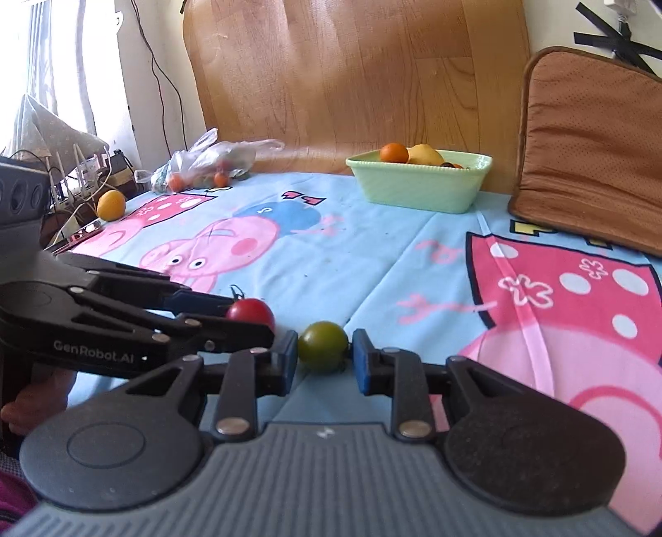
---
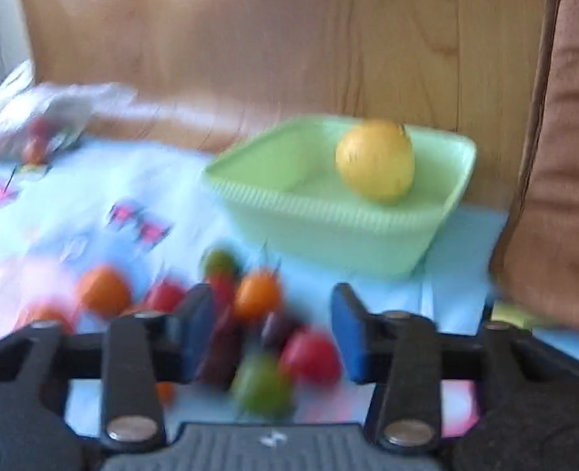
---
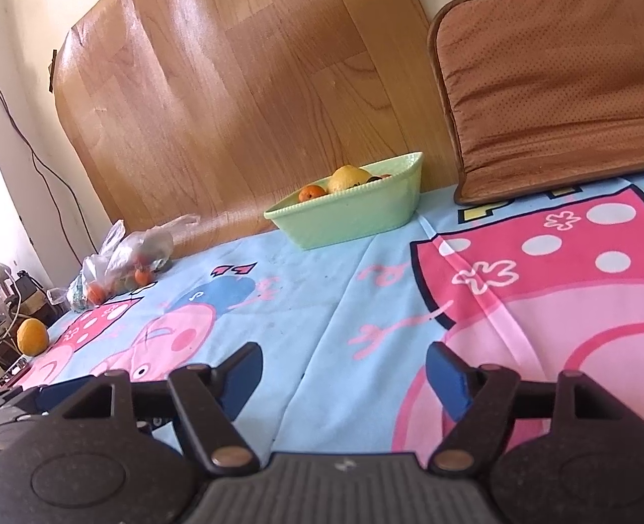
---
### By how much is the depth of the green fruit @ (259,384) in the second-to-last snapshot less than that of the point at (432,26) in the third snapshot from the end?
4.8 inches.

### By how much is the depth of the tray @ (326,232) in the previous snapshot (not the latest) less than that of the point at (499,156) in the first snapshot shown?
4.6 inches.

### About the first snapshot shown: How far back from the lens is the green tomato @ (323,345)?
~5.4 inches.

